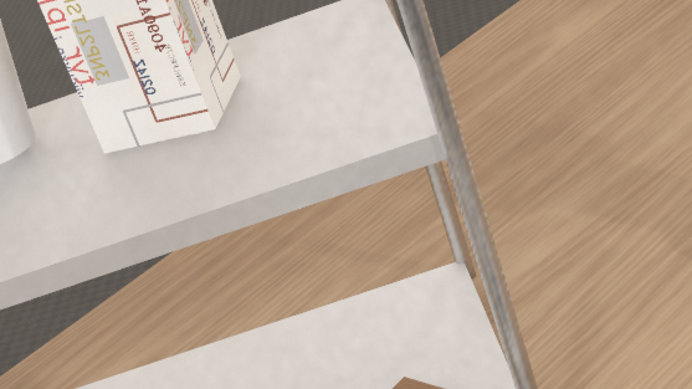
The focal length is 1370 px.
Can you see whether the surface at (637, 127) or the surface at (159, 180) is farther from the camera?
surface at (637, 127)
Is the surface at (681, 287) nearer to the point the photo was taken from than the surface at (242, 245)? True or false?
True
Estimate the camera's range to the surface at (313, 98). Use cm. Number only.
81.2
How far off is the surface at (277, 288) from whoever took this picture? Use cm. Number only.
112.3
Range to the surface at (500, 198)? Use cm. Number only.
114.2
